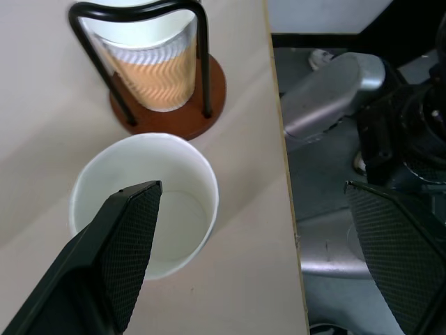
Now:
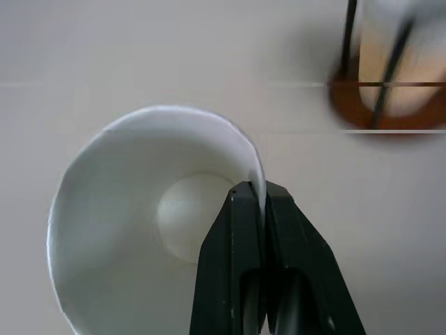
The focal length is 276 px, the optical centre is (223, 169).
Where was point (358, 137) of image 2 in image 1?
hidden
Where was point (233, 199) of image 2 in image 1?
on the gripper
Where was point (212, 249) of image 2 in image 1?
on the gripper
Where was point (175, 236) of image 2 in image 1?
out of view
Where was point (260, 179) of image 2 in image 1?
moved
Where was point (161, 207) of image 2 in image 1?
out of view
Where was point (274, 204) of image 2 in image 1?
on the gripper
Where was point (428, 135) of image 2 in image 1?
hidden
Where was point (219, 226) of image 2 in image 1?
on the gripper
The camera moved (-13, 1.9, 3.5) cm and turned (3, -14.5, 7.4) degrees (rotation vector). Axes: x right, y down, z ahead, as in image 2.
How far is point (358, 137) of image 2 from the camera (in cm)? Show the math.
Match in image 1: hidden, so can't triangulate
Estimated depth: about 22.3 cm
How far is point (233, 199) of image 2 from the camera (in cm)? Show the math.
Match in image 1: it moves with the camera, so can't triangulate
Estimated depth: about 7.5 cm
